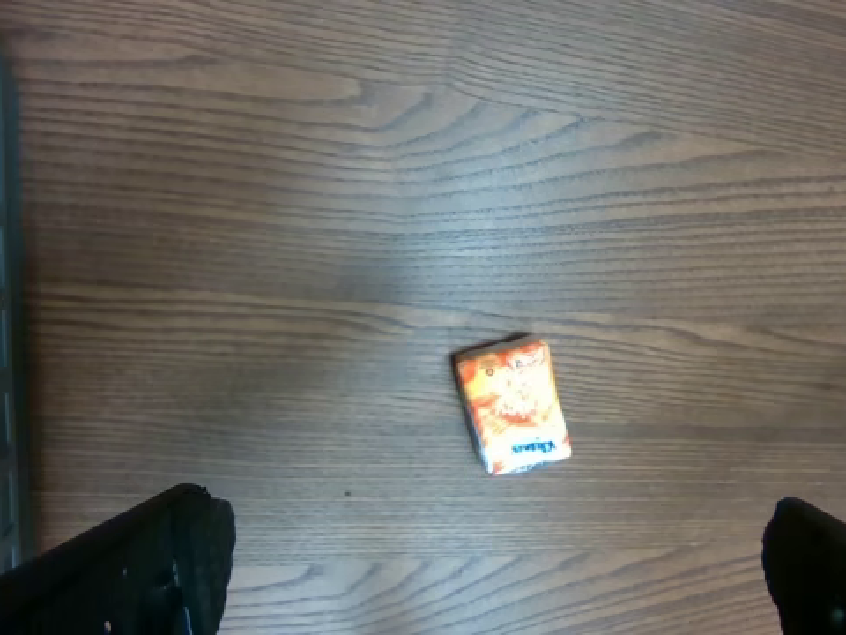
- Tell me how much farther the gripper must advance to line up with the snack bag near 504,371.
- The snack bag near 504,371: 20.8 cm.
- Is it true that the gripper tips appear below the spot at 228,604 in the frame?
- No.
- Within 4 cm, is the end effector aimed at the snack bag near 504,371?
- No.
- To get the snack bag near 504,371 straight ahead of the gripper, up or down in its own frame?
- You'd move down.
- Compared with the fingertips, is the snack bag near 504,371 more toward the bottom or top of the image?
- The snack bag near 504,371 is nearer the top of the image than the fingertips.
